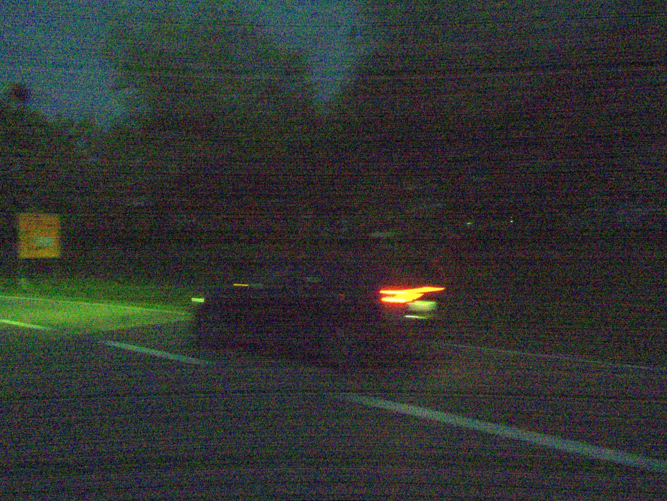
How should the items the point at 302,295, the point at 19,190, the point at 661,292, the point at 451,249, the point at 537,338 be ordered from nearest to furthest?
the point at 302,295, the point at 537,338, the point at 661,292, the point at 451,249, the point at 19,190

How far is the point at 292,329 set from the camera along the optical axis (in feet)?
20.9

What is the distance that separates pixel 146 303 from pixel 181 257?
311 cm

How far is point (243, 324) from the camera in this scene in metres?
6.93

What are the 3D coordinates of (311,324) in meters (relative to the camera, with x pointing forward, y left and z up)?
(6.08, 0.33, -1.06)

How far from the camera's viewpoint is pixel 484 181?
46.8 feet

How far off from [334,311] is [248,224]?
13842 millimetres

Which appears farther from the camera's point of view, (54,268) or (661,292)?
(54,268)

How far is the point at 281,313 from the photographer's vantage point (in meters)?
6.47

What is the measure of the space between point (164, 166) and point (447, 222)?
12.8 meters

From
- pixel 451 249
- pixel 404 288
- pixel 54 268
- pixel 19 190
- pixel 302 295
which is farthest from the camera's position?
pixel 19 190

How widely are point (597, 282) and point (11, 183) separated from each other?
140 feet

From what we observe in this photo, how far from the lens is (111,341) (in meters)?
8.26

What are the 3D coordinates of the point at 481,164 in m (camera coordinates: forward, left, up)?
(13.72, -4.93, 2.74)

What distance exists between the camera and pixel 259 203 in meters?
17.6

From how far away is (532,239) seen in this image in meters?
12.9

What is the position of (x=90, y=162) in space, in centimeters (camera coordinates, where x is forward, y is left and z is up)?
(2807, 1675, 580)

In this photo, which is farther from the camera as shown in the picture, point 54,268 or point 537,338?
point 54,268

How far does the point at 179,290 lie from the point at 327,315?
13941mm

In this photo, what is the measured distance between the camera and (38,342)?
318 inches

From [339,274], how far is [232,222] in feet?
39.7

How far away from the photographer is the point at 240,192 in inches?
692

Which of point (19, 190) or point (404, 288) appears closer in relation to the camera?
point (404, 288)
